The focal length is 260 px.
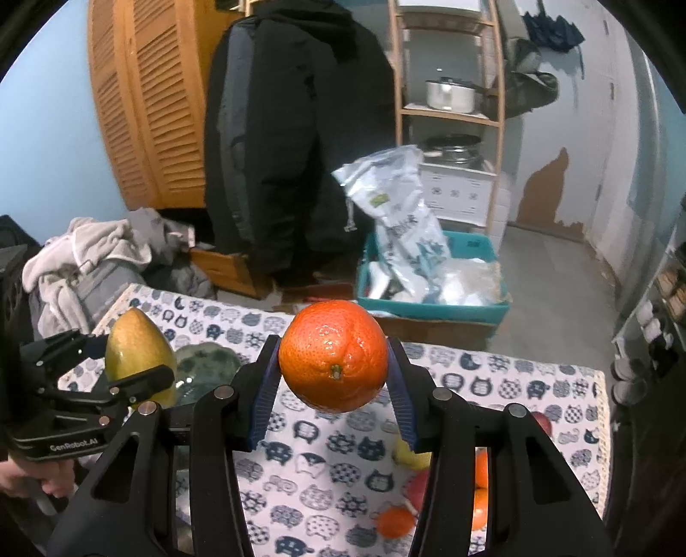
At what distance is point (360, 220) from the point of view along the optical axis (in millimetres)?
595

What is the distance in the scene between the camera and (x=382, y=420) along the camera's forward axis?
34.3cm

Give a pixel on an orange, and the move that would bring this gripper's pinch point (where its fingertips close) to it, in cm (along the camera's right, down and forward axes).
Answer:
(334, 355), offset (0.0, -1.1, -4.5)

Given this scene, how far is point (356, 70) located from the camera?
0.545m

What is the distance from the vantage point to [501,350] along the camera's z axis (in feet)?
2.528

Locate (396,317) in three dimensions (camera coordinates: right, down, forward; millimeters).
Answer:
(138, 85, 550)

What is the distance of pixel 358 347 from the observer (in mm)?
88

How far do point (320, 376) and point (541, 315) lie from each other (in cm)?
117.1

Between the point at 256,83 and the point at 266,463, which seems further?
the point at 256,83

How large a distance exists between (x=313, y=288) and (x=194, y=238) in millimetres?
585

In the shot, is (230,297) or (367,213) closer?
(367,213)

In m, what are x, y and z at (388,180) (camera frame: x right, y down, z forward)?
(0.127, -0.218, 0.556)

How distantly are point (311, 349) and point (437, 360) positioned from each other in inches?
14.33

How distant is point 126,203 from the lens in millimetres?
997

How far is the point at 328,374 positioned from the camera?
0.276 ft

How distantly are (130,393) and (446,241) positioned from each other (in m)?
0.716

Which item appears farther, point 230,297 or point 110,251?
point 230,297

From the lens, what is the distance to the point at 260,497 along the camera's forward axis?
0.245 m
